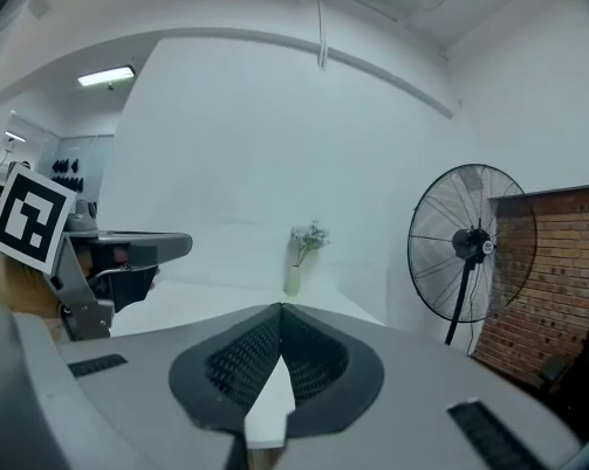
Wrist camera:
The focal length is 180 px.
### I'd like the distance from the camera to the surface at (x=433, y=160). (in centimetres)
100.0 cm

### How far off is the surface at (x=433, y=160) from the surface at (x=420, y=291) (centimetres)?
90.2 cm

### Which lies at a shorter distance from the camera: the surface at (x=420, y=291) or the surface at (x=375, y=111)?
the surface at (x=420, y=291)

